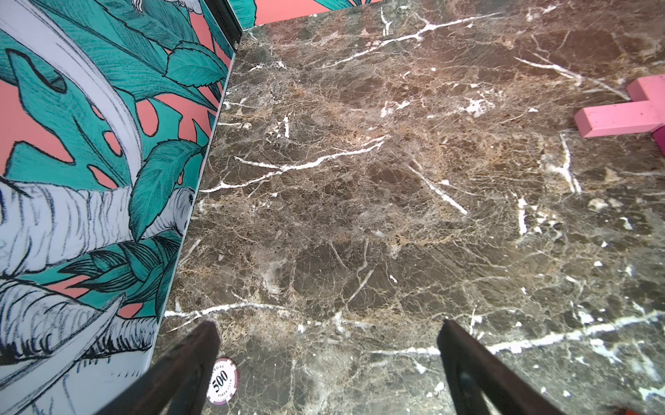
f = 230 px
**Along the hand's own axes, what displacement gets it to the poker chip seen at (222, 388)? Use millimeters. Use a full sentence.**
It's 112 mm to the left, 194 mm down and 76 mm forward.

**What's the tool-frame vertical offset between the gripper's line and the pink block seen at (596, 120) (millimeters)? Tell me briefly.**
The pink block seen at (596, 120) is 47 mm up.

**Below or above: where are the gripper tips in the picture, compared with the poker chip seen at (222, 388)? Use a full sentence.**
The gripper tips appear above the poker chip seen at (222, 388) in the picture.

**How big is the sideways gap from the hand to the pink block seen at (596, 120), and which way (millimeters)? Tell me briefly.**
From here, 296 mm to the right.

